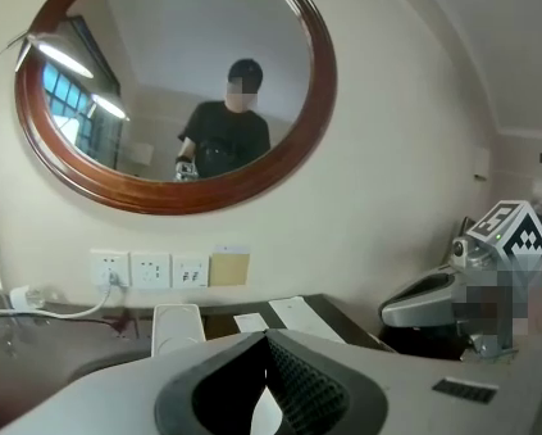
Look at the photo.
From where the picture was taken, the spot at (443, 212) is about 1.063 meters away.
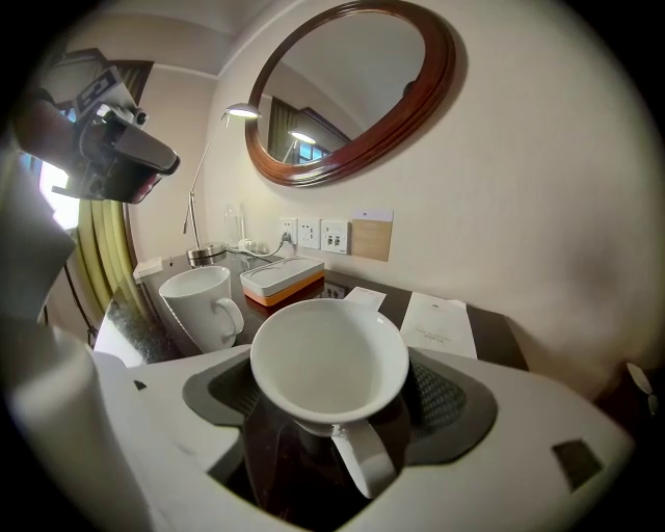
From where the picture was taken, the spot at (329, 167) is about 0.355 meters away.
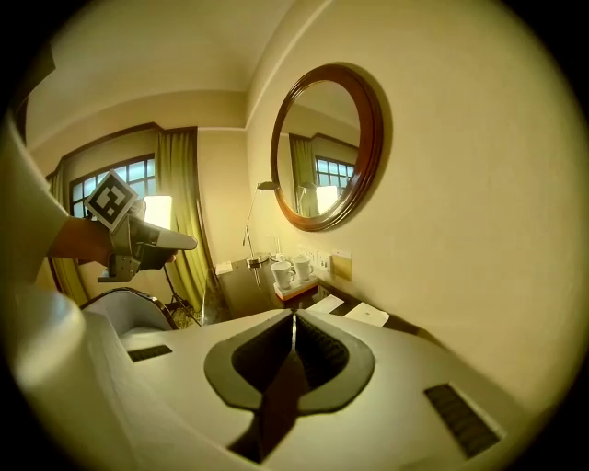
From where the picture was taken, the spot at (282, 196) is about 0.869 meters away.
